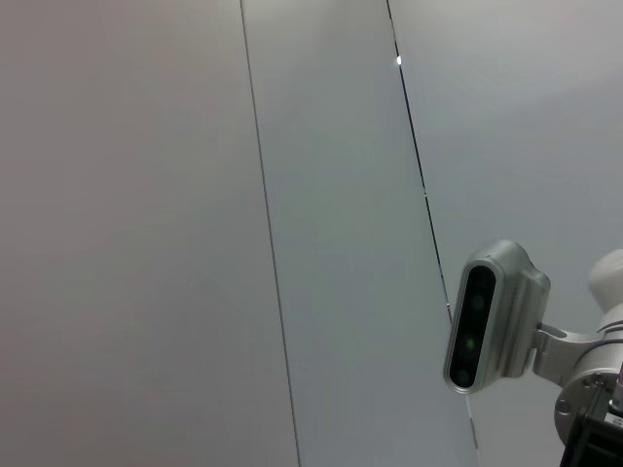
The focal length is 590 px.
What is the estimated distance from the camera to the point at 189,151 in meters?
0.599

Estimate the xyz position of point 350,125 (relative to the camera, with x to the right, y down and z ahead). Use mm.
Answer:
(66, -158, 849)

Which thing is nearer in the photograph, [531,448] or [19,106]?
[19,106]

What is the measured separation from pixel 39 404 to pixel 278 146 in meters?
0.404

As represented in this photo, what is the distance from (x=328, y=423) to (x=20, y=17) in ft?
1.629

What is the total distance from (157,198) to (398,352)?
1.348 ft

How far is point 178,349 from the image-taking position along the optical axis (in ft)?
1.719

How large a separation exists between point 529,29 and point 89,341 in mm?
721

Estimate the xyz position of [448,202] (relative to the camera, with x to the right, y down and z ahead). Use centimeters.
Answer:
(22.4, -5.2, 93.1)

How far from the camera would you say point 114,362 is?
0.474m

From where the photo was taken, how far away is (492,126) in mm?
881

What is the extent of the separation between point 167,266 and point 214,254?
2.38 inches

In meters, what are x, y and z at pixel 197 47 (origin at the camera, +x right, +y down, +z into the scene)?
(-0.118, -0.207, 0.652)

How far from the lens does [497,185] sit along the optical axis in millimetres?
875

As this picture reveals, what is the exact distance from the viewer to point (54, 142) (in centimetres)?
48.7

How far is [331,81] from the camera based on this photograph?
84.2 centimetres

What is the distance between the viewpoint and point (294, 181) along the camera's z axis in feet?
2.370

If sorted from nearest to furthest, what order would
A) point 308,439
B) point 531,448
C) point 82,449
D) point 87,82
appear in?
point 82,449, point 87,82, point 308,439, point 531,448

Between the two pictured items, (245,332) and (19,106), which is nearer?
(19,106)

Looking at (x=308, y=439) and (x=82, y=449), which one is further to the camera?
(x=308, y=439)

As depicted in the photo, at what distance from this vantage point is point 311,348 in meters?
0.668

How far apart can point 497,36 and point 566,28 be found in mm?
96

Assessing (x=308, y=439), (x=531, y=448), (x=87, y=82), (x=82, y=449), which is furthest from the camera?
(x=531, y=448)
